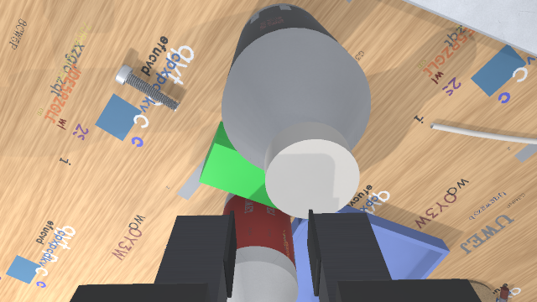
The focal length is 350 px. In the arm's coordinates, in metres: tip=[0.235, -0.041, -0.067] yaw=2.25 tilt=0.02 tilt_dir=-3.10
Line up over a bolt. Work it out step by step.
Bolt: pixel (143, 86)
Going straight down, the gripper lands at: (270, 185)
Gap right in the picture ≈ -0.098 m
Gap up in the picture ≈ -0.023 m (measured parallel to the ground, though from here the point appears above the landing spot)
Picture right, in the arm's axes = (cos(yaw), sin(yaw)) = (cos(2.25), sin(2.25)) = (-0.628, 0.778)
Picture up, in the arm's axes = (-sin(yaw), cos(yaw)) = (-0.778, -0.628)
Move = gap right × picture right + gap up × picture up = -0.098 × (-0.628, 0.778) + (-0.023) × (-0.778, -0.628) = (0.079, -0.062) m
Goal = tip + move = (0.235, -0.041) + (0.079, -0.062) = (0.314, -0.103) m
Distance to move = √(0.079² + (-0.062)²) = 0.100 m
Already lined up (within 0.02 m)? 0.100 ≥ 0.02, so no
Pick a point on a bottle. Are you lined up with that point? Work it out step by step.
Bottle: pixel (294, 92)
Going straight down, the gripper lands at: (270, 185)
Gap right in the picture ≈ 0.010 m
Gap up in the picture ≈ 0.020 m
Picture right, in the arm's axes = (cos(yaw), sin(yaw)) = (cos(2.25), sin(2.25)) = (-0.628, 0.778)
Picture up, in the arm's axes = (-sin(yaw), cos(yaw)) = (-0.778, -0.628)
Move = gap right × picture right + gap up × picture up = 0.010 × (-0.628, 0.778) + 0.020 × (-0.778, -0.628) = (-0.022, -0.005) m
Goal = tip + move = (0.235, -0.041) + (-0.022, -0.005) = (0.213, -0.046) m
Distance to move = √((-0.022)² + (-0.005)²) = 0.023 m
Lined up (within 0.02 m)? 0.023 ≥ 0.02, so no
